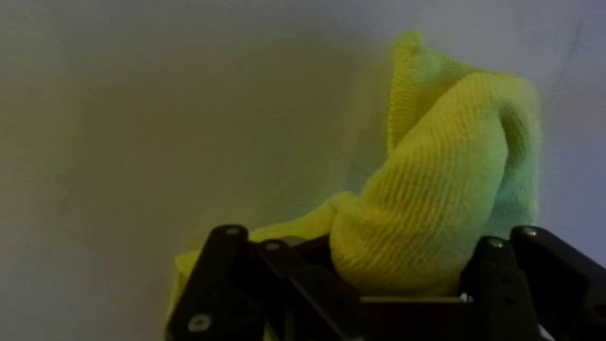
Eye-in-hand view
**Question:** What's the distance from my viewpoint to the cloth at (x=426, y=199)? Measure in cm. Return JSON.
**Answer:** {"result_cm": 11.1}

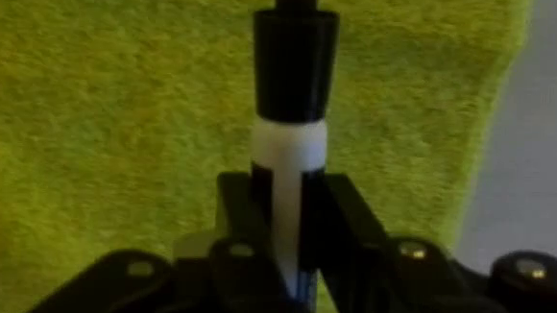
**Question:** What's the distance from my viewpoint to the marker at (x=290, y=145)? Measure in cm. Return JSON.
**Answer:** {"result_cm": 15.6}

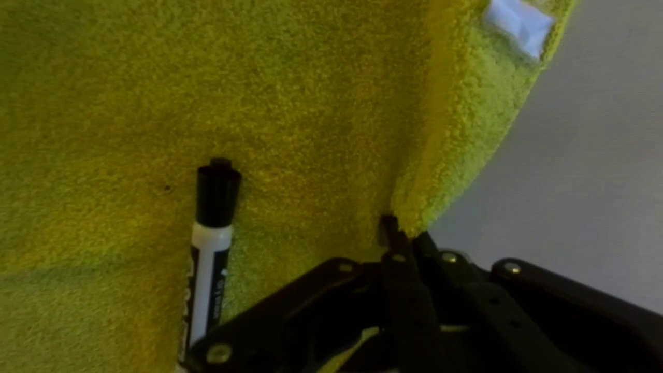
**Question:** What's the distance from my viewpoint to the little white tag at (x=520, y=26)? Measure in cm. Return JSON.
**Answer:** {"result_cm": 12.8}

